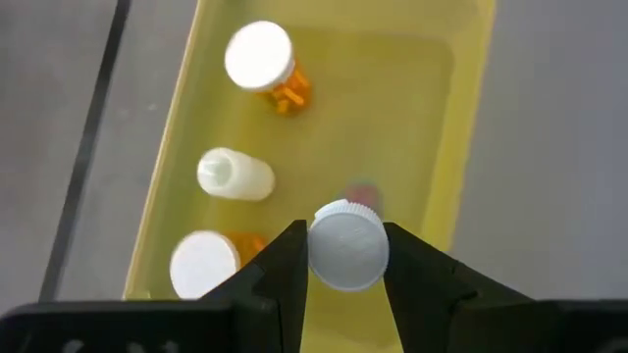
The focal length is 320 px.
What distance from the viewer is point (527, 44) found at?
0.766ft

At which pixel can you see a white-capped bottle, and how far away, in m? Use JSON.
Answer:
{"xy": [347, 245], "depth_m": 0.096}

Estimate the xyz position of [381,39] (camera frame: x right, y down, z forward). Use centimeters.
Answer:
(5.3, -11.5, 25.9)

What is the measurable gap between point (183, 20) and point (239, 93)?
10.1 cm

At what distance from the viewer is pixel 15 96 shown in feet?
1.150

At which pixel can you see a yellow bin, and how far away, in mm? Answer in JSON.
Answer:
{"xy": [432, 118], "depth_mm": 246}

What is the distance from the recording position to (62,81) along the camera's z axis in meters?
0.339

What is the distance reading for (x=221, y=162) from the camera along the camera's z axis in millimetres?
217

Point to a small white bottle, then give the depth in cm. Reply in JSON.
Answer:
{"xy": [234, 176], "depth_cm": 21.5}

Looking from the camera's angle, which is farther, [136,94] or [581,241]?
[136,94]

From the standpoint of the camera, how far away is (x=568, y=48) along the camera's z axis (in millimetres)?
226

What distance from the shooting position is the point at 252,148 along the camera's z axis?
0.280 metres

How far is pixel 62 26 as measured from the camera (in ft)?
1.136

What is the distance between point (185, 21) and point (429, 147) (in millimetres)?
255

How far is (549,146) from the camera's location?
8.83 inches

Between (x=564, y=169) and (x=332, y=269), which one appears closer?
(x=332, y=269)

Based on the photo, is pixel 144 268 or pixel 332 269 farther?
pixel 144 268

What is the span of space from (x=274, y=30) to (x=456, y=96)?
0.144 metres

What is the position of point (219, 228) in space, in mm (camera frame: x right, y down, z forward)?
(-86, 43, 279)

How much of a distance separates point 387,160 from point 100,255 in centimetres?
28.6
